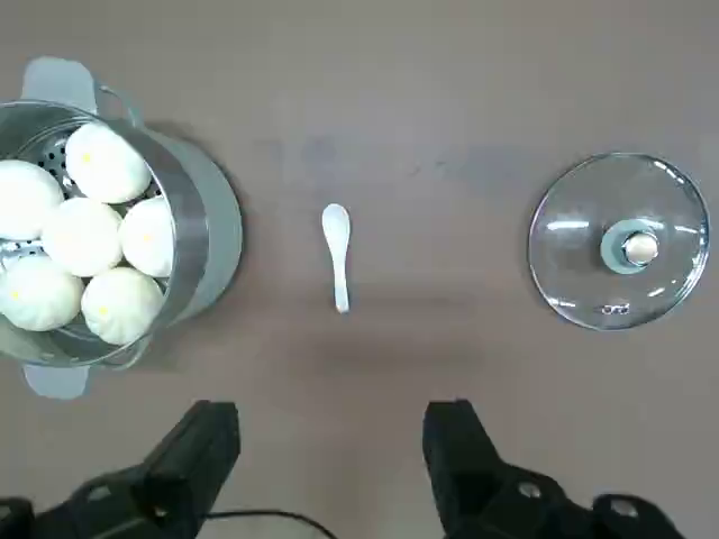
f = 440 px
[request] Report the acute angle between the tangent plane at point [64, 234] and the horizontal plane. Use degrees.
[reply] 8
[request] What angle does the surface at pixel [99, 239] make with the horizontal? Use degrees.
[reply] 18
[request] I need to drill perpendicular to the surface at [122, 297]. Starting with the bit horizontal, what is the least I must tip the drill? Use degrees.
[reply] 63
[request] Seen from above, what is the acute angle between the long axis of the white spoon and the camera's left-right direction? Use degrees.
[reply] 90
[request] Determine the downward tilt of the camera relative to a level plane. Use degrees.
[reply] 82
